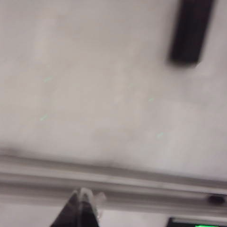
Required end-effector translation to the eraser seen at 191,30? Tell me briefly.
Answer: It needs 16.6 cm to the right, 2.5 cm up and 33.5 cm forward.
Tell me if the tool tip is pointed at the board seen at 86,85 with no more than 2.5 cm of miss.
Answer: nope
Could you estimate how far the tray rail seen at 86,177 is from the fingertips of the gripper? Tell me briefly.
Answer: The gap is 36.3 cm.
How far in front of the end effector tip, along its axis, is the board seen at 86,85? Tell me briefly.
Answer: Something like 28.6 cm.
